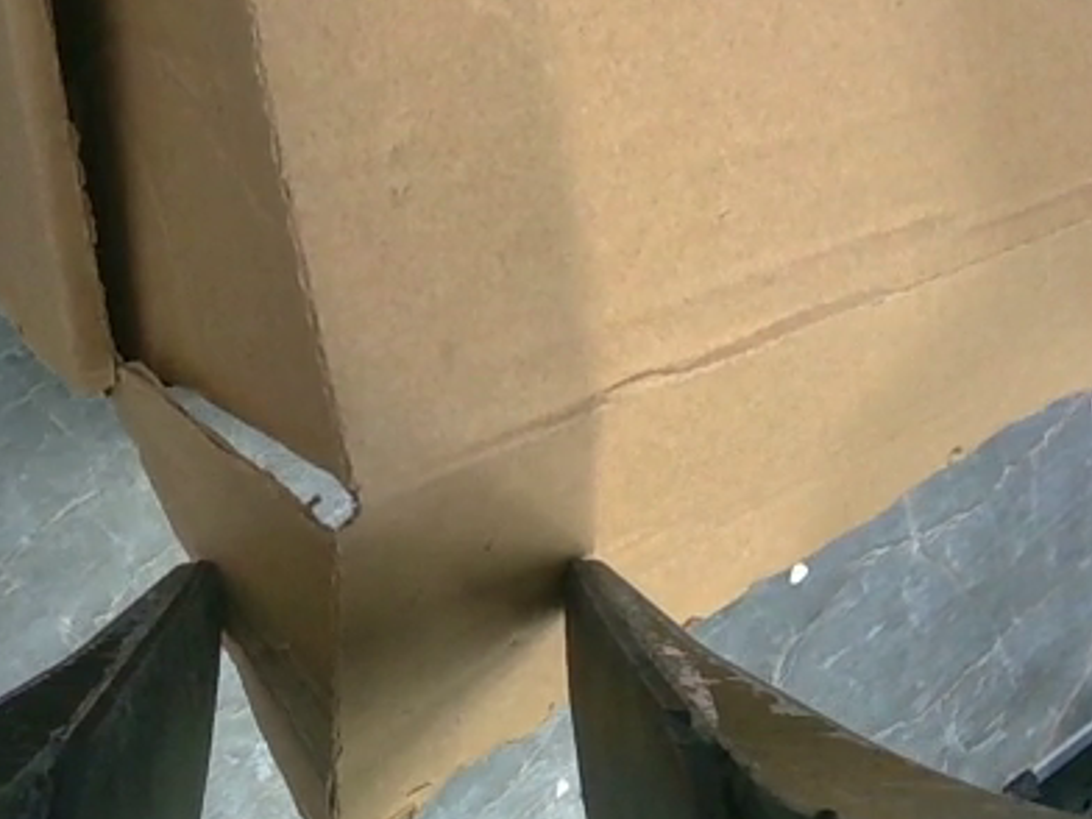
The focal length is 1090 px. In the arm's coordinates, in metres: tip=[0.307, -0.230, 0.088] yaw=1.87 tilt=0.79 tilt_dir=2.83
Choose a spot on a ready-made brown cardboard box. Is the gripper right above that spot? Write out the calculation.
Ready-made brown cardboard box: at (622, 162)
Spot straight below the gripper: (378, 581)
Gap right in the picture ≈ 0.020 m
Gap up in the picture ≈ 0.055 m
Picture right, in the arm's axes = (cos(yaw), sin(yaw)) = (cos(1.87), sin(1.87)) = (-0.295, 0.956)
Picture up, in the arm's axes = (-sin(yaw), cos(yaw)) = (-0.956, -0.295)
Move = gap right * picture right + gap up * picture up = 0.020 * (-0.295, 0.956) + 0.055 * (-0.956, -0.295) = (-0.058, 0.003) m
Goal = tip + move = (0.307, -0.230) + (-0.058, 0.003) = (0.249, -0.227) m
Length of the move = sqrt((-0.058)^2 + 0.003^2) = 0.058 m
Lined up (within 0.02 m)? 0.058 >= 0.02, so no
